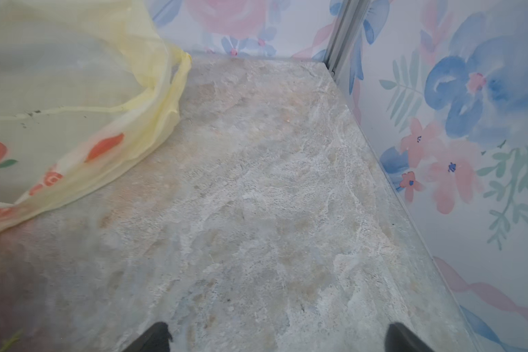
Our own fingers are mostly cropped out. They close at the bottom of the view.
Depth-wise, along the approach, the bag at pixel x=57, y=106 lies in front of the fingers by 10in.
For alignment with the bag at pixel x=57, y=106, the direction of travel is left.
